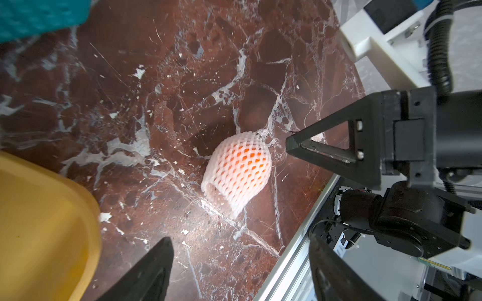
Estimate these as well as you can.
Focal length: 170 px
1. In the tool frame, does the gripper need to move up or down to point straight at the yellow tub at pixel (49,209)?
down
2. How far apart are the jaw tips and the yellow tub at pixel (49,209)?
approximately 6.8 in
